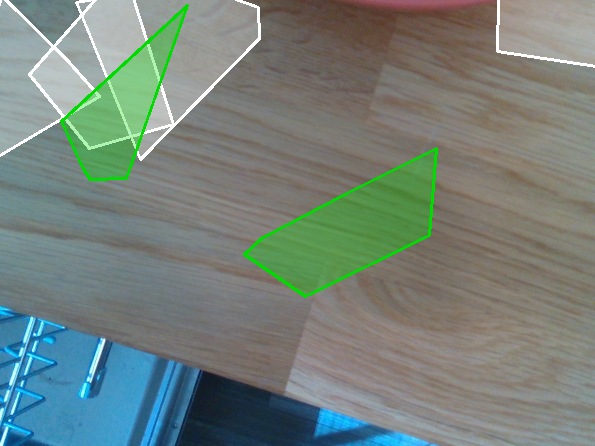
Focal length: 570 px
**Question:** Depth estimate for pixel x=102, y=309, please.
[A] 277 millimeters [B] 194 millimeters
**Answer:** B

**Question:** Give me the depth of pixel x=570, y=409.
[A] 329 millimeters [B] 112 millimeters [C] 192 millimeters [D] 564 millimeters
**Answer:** C

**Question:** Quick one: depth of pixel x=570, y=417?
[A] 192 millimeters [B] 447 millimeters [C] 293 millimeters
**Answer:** A

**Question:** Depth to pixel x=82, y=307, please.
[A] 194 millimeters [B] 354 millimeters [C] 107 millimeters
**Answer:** A

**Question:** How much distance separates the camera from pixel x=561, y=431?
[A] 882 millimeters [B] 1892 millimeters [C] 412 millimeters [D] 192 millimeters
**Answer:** D

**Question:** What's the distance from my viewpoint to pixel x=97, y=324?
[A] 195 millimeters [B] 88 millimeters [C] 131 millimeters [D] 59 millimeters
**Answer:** A

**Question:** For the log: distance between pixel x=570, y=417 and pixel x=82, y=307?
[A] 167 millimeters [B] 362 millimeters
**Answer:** A

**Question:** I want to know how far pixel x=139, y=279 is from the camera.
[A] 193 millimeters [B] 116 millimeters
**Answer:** A

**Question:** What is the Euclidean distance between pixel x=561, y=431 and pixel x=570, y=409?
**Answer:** 8 millimeters

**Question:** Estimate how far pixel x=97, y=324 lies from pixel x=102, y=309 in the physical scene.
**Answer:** 6 millimeters

